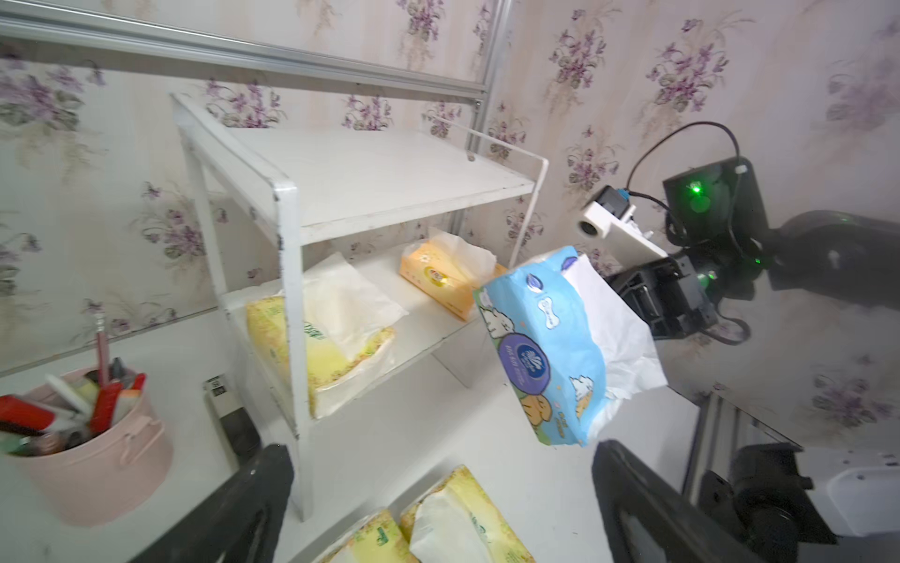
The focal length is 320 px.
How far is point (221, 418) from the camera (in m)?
0.368
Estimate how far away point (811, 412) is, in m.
0.566
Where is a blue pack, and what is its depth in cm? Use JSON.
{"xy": [529, 303], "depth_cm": 23.9}
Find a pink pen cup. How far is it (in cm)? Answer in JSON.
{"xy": [95, 479], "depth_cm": 28.6}
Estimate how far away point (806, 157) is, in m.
0.498
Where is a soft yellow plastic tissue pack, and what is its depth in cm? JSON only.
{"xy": [473, 497], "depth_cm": 35.2}
